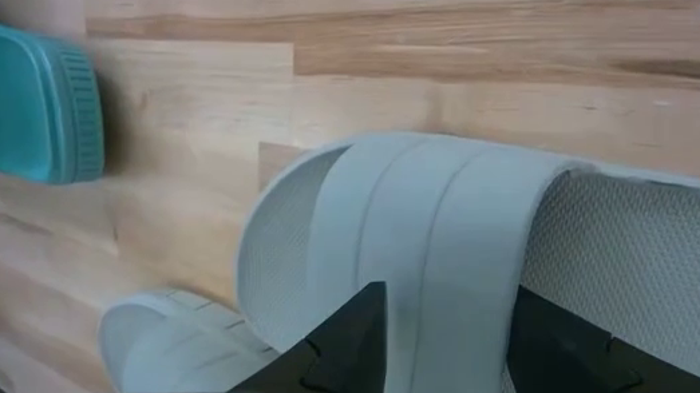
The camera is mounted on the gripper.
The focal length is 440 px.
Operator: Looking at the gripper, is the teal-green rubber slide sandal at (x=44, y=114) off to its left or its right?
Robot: left
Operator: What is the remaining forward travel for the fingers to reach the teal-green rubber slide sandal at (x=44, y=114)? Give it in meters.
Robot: approx. 0.130 m
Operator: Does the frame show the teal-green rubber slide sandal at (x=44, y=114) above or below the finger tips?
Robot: above
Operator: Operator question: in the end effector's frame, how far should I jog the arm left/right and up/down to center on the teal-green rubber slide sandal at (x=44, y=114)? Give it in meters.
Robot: left: 0.199 m, up: 0.031 m
